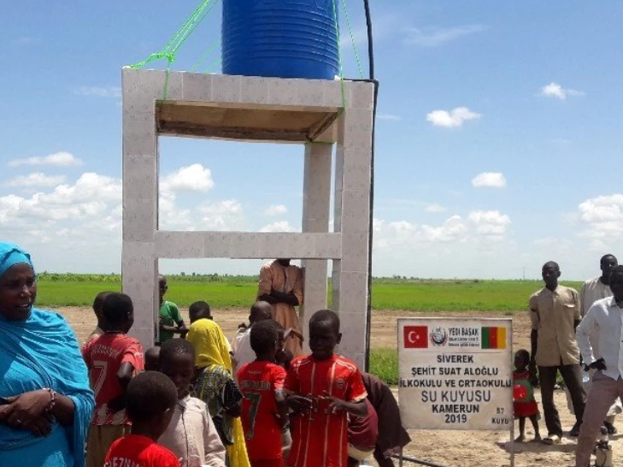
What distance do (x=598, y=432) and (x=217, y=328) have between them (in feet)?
12.5

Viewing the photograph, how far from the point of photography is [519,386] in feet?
28.7

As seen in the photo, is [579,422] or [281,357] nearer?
[281,357]

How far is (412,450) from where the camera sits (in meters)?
8.64

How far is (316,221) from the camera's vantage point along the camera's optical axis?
8285mm

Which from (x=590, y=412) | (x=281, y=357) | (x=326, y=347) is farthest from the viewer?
(x=590, y=412)

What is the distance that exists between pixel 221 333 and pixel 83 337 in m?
18.9

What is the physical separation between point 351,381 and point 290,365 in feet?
1.39

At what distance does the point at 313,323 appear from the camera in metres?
4.43

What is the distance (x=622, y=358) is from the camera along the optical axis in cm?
661

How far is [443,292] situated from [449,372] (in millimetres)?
70172

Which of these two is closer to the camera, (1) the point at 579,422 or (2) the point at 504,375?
(2) the point at 504,375

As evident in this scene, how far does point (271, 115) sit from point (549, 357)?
4455 mm

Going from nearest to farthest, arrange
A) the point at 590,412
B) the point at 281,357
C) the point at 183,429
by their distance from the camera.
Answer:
the point at 183,429, the point at 281,357, the point at 590,412

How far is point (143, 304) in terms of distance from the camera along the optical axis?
5.96 metres

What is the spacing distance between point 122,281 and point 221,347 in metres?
1.42

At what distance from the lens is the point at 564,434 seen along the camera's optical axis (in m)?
9.50

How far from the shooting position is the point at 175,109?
7.07m

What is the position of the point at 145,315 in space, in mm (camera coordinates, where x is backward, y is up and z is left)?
(-5953, -631, 1278)

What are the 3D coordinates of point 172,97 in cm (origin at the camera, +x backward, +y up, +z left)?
(-619, 107, 110)

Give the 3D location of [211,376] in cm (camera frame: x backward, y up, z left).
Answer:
(-442, -82, 57)

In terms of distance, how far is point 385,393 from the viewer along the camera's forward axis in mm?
6380

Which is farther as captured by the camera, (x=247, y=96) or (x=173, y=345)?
(x=247, y=96)
